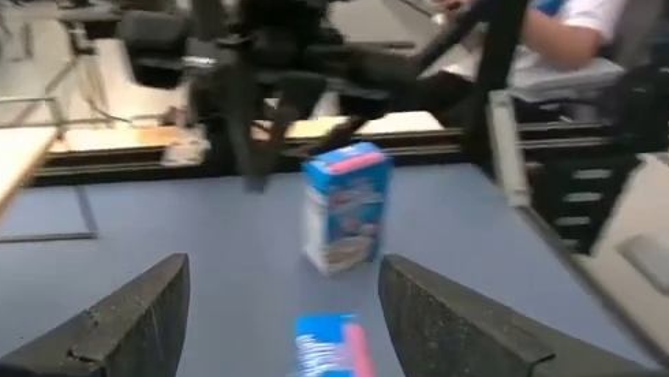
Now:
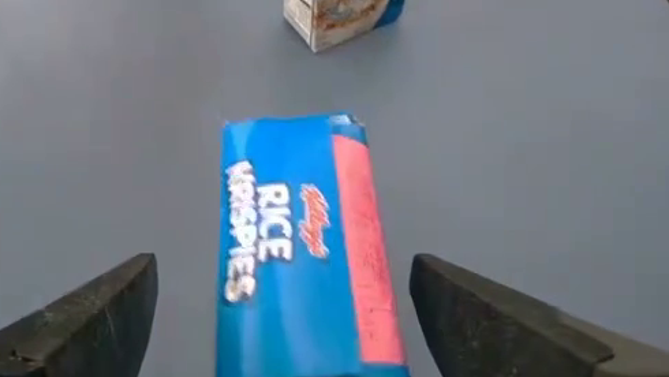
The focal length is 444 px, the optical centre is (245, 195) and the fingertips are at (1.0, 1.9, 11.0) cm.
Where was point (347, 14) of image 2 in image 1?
[344, 254]
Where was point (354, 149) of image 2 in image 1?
[356, 327]
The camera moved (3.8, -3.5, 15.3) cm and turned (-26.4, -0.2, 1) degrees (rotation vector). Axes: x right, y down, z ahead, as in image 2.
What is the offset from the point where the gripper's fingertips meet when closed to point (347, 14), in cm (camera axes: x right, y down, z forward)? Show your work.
Match in image 1: (344, 254)
Lens distortion: small
Corrected for the turn = (344, 254) rotated by (26.4, 0.2, -1) degrees = (350, 42)
Disparity in y = 42 - 14 = 28 px
Pixels from centre = 42 - 195 = -153 px
Depth = (focal length * move down - pixels from centre * move ahead) / disparity = (444 * (-3.5) - (-153) * 15.3) / 28 = (-1554 - (-2340.9)) / 28 = 786.9 / 28 = 28.1 cm
Right of the camera = (x - centre x) * depth / focal length = (347 - 245) * 28.1 / 444 = 6.5 cm
Down from the camera = (y - centre y) * depth / focal length = (14 - 195) * 28.1 / 444 = -11.5 cm
Offset = (right, down, depth) - fingertips = (6.5, -11.5, 28.1) - (1.0, 1.9, 11.0) = (5.5, -13.4, 17.1) cm
Between the fingers? no
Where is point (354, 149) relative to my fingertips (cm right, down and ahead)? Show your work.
Match in image 1: (356, 327)
Lens distortion: small
Corrected for the turn = (356, 327) rotated by (26.4, 0.2, -1) degrees = (355, 116)
Disparity in y = 116 - 149 = -33 px
Pixels from centre = 116 - 195 = -79 px
Depth = (focal length * move down - pixels from centre * move ahead) / disparity = (444 * (-3.5) - (-79) * 15.3) / (-33) = (-1554 - (-1208.7)) / (-33) = -345.3 / (-33) = 10.5 cm
Right of the camera = (x - centre x) * depth / focal length = (354 - 245) * 10.5 / 444 = 2.6 cm
Down from the camera = (y - centre y) * depth / focal length = (149 - 195) * 10.5 / 444 = -1.1 cm
Offset = (right, down, depth) - fingertips = (2.6, -1.1, 10.5) - (1.0, 1.9, 11.0) = (1.6, -3.0, -0.5) cm
Between the fingers? no
